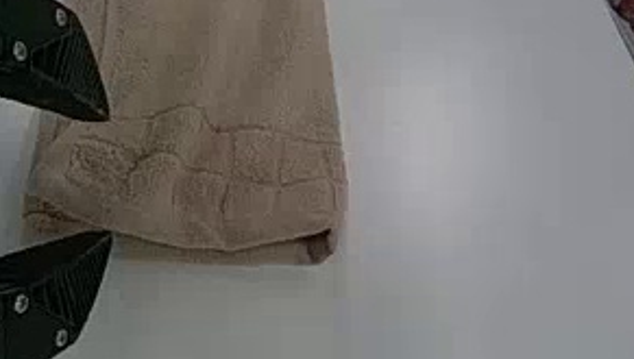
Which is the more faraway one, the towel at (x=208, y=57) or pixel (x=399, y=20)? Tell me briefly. Pixel (x=399, y=20) lies farther out.
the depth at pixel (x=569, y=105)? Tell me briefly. 42.2 centimetres from the camera.
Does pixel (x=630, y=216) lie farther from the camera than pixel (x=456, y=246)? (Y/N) Y.
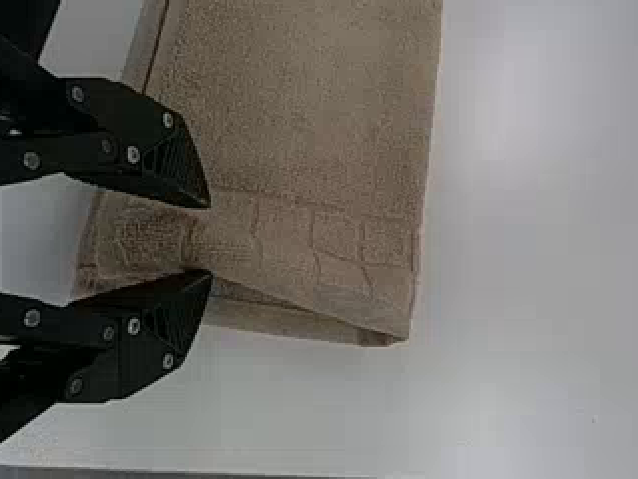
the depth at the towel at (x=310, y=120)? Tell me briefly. 24.1 centimetres from the camera.
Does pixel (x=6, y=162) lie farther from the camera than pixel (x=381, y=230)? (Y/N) N.
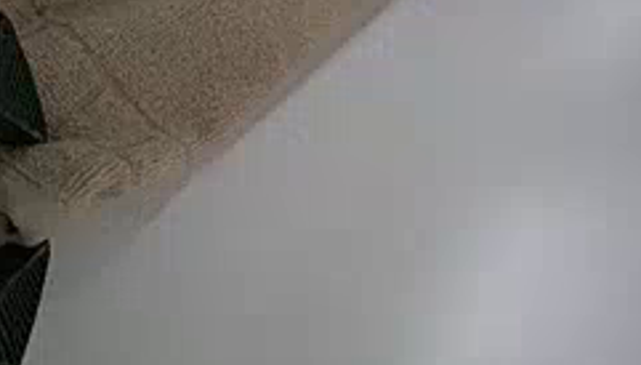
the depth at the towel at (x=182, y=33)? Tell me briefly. 23.2 centimetres from the camera.
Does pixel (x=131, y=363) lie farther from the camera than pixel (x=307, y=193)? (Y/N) N.
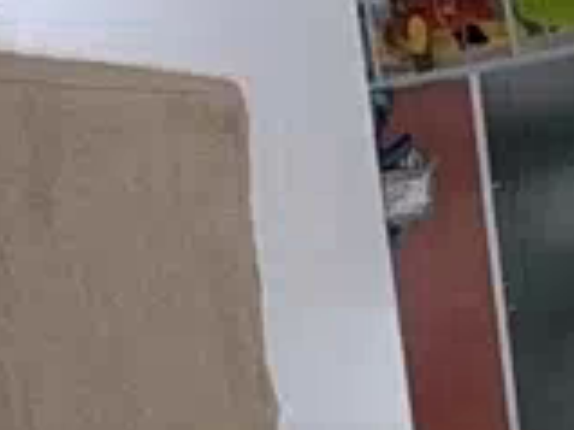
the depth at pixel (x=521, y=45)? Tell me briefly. 146.7 centimetres from the camera.
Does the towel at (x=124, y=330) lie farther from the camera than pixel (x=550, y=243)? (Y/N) N.
